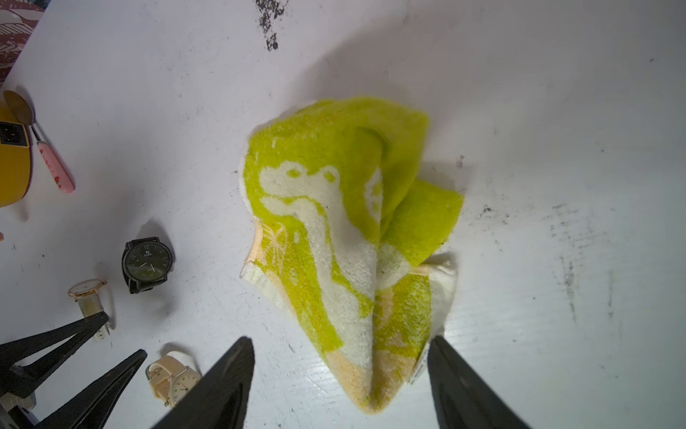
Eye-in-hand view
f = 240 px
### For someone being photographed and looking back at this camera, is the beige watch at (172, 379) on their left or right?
right

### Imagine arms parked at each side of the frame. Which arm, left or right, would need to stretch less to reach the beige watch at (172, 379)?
left

